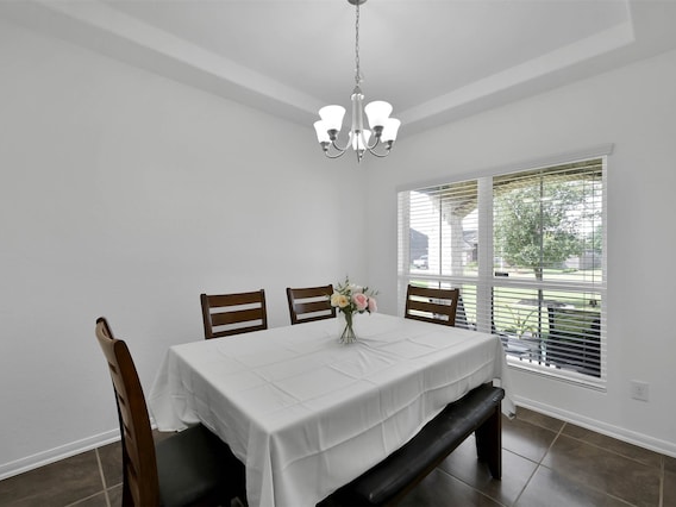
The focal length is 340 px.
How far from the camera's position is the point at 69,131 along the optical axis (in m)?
2.06

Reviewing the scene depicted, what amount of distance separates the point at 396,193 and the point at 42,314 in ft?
10.1

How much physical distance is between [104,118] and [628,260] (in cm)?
358

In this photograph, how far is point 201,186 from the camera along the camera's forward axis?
264cm

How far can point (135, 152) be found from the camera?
90.9 inches

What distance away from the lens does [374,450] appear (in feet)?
3.95

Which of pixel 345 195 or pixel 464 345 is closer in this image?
pixel 464 345

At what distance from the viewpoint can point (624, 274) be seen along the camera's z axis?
2325 millimetres

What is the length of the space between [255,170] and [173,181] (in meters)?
0.72

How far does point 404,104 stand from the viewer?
3162 mm

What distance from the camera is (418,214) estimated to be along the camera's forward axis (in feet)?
11.6

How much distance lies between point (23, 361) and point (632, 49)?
4091mm

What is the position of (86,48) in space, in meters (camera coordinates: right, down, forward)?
(-1.58, -1.29, 2.11)

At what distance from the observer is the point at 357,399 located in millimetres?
1180

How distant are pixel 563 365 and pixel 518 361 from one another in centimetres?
32

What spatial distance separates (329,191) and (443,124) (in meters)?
1.28

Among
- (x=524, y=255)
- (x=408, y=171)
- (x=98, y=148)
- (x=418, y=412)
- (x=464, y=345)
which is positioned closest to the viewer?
(x=418, y=412)

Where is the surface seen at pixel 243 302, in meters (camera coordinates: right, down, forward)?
(-0.63, 0.33, 2.25)

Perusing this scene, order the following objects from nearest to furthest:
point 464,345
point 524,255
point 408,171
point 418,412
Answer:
point 418,412
point 464,345
point 524,255
point 408,171

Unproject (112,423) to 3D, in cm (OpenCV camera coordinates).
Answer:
(-149, 112, 221)

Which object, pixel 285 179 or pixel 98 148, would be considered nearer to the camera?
pixel 98 148

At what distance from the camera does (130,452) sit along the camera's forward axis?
45.5 inches
